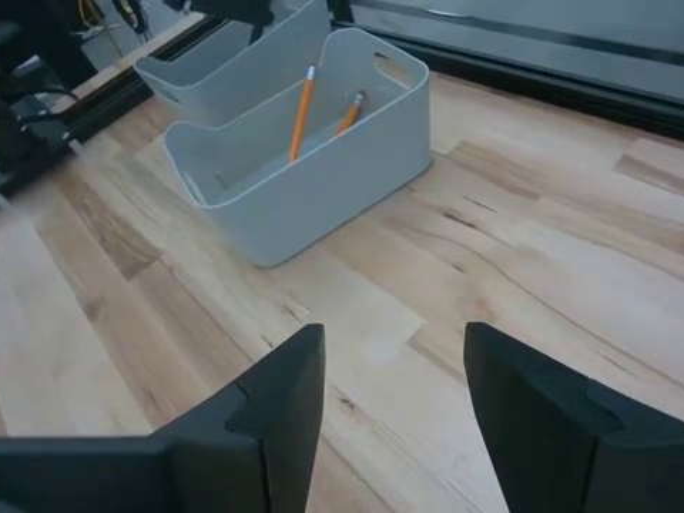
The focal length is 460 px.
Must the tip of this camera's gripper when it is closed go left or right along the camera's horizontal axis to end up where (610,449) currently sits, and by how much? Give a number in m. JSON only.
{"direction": "right", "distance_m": 0.020}

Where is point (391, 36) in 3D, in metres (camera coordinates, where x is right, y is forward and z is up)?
(0.056, 0.518, 0.247)

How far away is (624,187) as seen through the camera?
1.052 ft

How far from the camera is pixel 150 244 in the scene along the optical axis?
435 mm

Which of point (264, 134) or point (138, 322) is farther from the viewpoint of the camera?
point (264, 134)

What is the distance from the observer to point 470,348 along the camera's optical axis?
0.331ft

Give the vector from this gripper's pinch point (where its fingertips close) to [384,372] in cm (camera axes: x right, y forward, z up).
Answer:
(1.4, 18.0, -5.3)

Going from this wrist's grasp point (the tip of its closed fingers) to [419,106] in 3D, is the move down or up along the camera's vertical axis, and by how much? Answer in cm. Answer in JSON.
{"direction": "up", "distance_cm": 12.8}

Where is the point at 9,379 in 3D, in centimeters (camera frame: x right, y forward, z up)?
(-27.1, 38.0, -10.1)

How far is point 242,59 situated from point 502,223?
28.8cm

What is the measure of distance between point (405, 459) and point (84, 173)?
501 mm

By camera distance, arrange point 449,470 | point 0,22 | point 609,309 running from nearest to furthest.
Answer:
1. point 449,470
2. point 609,309
3. point 0,22

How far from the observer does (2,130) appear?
0.544 meters

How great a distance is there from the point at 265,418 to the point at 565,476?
4.3 centimetres

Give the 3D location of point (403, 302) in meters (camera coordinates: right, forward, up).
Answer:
(0.043, 0.316, -0.032)

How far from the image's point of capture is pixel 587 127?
36.7 cm

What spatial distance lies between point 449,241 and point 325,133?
0.189 metres

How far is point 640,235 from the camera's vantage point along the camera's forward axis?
11.59 inches

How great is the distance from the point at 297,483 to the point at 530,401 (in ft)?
0.135

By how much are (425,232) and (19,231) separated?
0.452 metres

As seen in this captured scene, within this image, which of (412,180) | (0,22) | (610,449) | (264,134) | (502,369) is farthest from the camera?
(0,22)

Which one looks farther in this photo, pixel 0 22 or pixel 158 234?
pixel 0 22

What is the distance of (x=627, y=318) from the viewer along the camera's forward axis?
26.4 centimetres

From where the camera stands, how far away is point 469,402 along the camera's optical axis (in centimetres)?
26.2

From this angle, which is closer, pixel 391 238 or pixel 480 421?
pixel 480 421

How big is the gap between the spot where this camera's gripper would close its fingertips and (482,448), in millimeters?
172

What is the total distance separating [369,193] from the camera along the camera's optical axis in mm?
367
